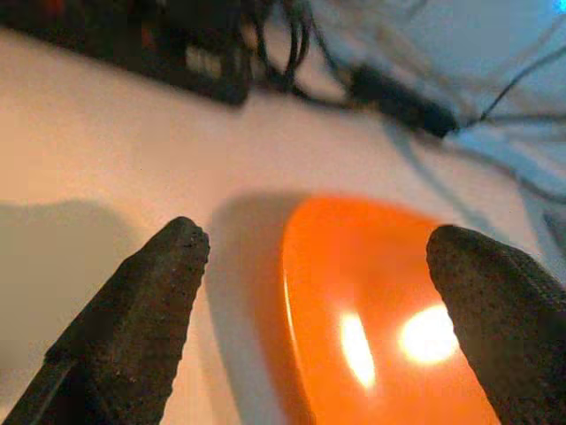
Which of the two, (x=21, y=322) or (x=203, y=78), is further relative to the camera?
(x=203, y=78)

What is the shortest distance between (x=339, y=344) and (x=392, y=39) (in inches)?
16.13

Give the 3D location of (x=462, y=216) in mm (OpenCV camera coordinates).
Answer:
(167, 2, 339)

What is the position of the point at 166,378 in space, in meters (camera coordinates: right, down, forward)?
(-0.024, 0.032, 0.070)

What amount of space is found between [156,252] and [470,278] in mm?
71

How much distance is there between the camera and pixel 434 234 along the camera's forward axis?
99mm

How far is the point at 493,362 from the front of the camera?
2.83 inches

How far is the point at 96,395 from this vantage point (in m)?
0.053

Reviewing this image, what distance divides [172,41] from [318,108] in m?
0.157

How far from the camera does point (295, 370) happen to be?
0.434 ft

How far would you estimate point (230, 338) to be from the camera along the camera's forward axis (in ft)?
0.468

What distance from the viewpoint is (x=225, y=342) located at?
0.463 ft

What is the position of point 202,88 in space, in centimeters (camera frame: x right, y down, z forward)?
(-5.9, -8.8, 24.8)

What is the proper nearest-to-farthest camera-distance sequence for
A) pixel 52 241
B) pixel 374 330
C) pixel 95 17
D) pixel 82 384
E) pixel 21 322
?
pixel 82 384 → pixel 21 322 → pixel 52 241 → pixel 374 330 → pixel 95 17

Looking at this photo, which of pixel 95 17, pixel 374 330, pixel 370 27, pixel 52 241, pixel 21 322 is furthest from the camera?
pixel 370 27

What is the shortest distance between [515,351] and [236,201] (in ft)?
0.503

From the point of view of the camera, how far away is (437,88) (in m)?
0.447

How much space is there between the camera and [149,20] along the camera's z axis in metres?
0.231

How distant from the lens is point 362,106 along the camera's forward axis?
0.408 m

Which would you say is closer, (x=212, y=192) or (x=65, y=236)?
(x=65, y=236)

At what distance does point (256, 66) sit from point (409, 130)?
203mm

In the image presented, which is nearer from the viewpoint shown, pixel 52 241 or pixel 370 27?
pixel 52 241

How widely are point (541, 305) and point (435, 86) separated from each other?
446mm
